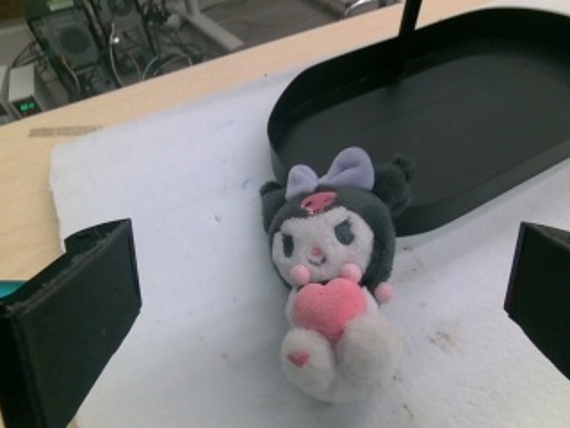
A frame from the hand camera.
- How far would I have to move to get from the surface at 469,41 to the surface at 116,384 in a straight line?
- Best guess: 0.386 m.
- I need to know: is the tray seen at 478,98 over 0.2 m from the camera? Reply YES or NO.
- YES
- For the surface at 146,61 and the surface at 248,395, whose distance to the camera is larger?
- The surface at 146,61 is the farther one.
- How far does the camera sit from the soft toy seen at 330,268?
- 0.171 m.
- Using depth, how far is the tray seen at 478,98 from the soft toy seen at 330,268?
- That's roughly 0.226 m.
